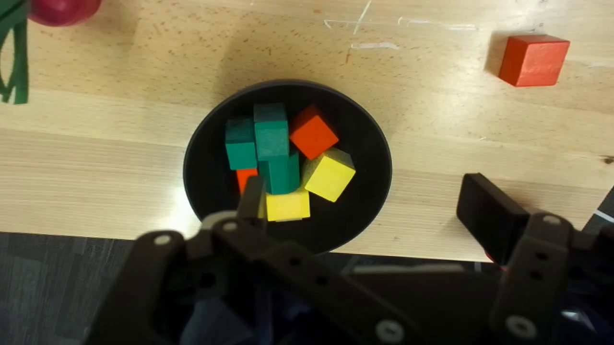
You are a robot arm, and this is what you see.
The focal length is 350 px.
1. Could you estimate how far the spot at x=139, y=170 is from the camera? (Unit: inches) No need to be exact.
14
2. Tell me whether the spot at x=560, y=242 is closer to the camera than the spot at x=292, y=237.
Yes.
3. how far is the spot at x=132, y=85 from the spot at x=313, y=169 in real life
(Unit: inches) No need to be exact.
7
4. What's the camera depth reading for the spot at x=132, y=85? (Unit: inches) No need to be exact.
12
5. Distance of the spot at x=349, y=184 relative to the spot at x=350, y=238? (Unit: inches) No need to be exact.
2
